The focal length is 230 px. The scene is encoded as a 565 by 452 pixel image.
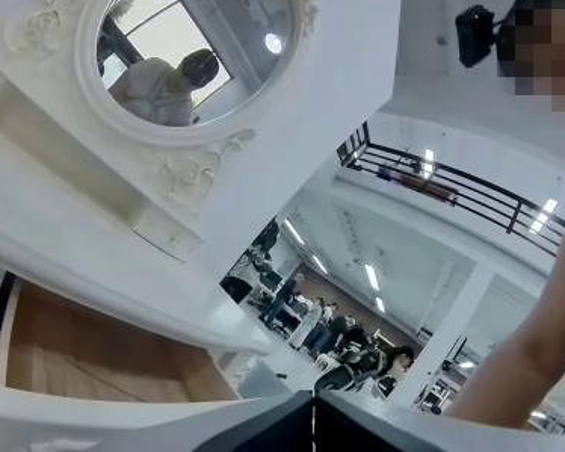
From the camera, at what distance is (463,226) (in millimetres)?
2170

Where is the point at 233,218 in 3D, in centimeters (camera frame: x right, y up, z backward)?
(-17.1, 2.8, -81.0)

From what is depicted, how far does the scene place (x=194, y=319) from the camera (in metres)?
0.312

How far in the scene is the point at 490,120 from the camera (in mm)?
2855

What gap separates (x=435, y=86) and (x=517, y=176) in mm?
2161

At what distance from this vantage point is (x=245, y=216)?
0.848 m

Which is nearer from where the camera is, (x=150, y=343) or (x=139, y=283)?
(x=139, y=283)

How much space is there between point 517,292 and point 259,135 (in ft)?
9.528

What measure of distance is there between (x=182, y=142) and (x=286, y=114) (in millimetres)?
356

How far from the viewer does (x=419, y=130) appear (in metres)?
3.917

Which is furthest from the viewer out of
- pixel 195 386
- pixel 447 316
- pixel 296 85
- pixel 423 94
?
pixel 423 94

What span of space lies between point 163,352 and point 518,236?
11.183 ft

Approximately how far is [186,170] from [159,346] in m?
0.444

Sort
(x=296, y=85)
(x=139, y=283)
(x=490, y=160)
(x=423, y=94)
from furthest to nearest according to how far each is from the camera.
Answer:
(x=423, y=94) → (x=490, y=160) → (x=296, y=85) → (x=139, y=283)

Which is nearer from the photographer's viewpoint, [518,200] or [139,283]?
[139,283]

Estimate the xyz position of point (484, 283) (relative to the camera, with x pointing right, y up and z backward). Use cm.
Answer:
(203.8, -49.0, -172.5)

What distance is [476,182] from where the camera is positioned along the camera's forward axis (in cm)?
261.1

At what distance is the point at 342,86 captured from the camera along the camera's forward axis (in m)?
0.876

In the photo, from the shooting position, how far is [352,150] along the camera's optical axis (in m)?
3.611

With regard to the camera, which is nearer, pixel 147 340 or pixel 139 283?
pixel 139 283

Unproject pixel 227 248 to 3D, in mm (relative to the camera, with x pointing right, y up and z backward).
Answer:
(-205, -80, -848)

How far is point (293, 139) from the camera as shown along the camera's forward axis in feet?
2.761

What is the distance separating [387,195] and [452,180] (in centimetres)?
106.4
